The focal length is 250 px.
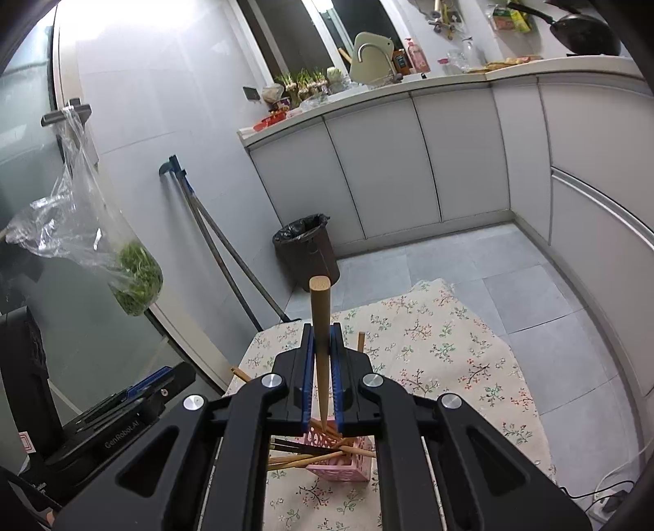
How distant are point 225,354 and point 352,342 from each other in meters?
0.46

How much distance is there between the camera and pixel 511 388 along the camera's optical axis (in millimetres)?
287

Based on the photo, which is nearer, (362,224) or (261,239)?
(261,239)

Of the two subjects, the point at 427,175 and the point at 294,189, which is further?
the point at 294,189

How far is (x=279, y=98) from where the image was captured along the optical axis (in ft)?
4.53

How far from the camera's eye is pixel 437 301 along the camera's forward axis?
50.6 cm

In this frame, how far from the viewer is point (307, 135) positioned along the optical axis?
1.02m

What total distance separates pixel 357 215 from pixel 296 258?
14.71 inches

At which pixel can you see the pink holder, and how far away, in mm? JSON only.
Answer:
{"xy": [352, 466], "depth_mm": 221}

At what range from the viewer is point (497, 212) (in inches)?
41.14

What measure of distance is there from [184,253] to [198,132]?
500 mm

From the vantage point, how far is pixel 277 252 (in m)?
1.22

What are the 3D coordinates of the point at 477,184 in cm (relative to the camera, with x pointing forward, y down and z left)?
(99.3, -41.3, -73.9)

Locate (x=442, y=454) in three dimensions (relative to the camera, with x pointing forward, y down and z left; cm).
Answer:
(5.2, 5.3, -3.4)

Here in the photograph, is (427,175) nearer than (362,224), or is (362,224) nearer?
(427,175)

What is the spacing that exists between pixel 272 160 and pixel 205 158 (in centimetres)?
38.2

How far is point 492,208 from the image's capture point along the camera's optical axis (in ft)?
3.41

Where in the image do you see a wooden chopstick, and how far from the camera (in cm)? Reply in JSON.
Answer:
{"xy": [320, 311], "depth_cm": 10.3}

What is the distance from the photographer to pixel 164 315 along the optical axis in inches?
17.67
